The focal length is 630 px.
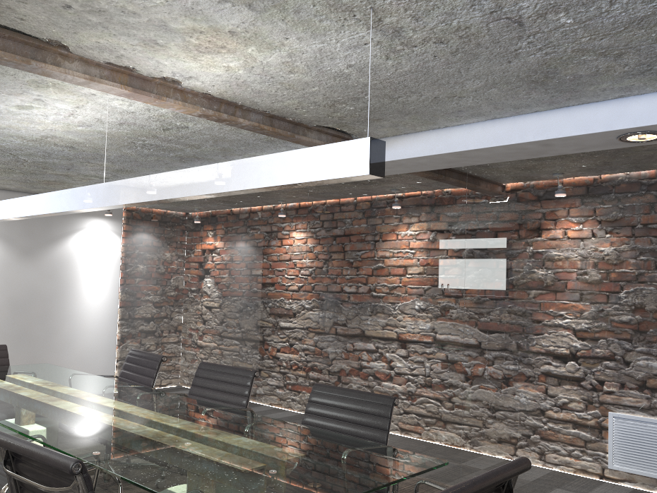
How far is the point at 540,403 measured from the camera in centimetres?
378

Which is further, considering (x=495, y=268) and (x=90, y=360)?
(x=90, y=360)

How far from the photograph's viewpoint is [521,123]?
9.93ft

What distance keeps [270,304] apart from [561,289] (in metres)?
2.55

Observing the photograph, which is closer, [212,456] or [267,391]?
[212,456]

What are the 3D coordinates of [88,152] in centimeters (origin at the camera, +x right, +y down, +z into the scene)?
(-164, -64, 427)

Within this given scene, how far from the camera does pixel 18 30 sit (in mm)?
2266

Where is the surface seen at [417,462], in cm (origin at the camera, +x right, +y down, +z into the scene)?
(30, 73, 212)

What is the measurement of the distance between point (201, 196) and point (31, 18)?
0.83m

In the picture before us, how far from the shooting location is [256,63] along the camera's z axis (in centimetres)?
244

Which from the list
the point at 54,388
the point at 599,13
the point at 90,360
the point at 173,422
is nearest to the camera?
the point at 599,13

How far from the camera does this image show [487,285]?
4.07 metres

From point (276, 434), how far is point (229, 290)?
346 centimetres

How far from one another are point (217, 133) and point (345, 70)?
131cm

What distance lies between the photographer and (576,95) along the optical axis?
272 cm

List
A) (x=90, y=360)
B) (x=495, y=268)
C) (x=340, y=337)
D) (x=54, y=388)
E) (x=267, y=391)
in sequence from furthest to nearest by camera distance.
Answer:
1. (x=90, y=360)
2. (x=267, y=391)
3. (x=340, y=337)
4. (x=495, y=268)
5. (x=54, y=388)

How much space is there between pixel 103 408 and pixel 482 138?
87.7 inches

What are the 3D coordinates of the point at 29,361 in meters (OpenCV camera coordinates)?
(-3.06, 1.18, 6.39)

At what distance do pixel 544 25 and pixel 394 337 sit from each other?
2877 millimetres

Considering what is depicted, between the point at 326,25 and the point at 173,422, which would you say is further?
the point at 173,422

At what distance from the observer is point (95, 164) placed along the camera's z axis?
468cm

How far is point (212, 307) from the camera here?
597 cm

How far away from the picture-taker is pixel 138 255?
22.7 feet
